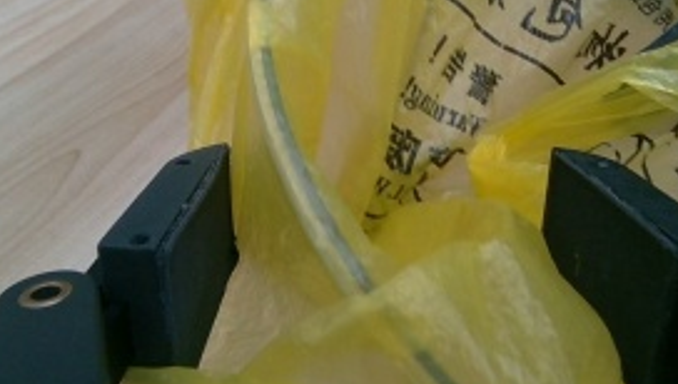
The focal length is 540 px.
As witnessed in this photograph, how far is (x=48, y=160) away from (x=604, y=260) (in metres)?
0.222

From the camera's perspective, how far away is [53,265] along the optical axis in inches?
8.19

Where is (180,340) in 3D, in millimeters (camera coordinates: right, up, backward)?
(-22, -20, -76)

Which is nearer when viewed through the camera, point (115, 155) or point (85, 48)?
point (115, 155)

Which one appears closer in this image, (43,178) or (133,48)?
(43,178)

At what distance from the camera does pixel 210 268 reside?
8.8 cm

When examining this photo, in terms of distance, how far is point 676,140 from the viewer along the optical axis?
0.378 ft

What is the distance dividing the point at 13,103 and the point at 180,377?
0.218m

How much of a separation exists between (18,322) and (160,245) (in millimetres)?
18

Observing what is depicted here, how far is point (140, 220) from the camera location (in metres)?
0.076

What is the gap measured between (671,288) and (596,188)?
0.020 m

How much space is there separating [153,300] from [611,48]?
143 millimetres

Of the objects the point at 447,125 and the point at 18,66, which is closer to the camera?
the point at 447,125

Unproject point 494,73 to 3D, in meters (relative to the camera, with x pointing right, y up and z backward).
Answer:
(0.046, 0.035, -0.157)

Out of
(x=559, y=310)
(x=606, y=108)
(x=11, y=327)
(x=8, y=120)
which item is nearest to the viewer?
(x=11, y=327)

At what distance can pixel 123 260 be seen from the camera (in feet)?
0.231

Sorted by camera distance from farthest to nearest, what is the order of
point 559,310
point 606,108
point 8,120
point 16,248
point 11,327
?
1. point 8,120
2. point 16,248
3. point 606,108
4. point 559,310
5. point 11,327

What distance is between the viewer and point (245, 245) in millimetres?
98

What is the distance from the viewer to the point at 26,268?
0.205m

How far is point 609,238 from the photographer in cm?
8.2

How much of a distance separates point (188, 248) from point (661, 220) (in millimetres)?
66

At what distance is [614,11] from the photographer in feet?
0.496

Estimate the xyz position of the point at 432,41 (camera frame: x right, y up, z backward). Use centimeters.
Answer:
(2.8, 4.4, -15.6)
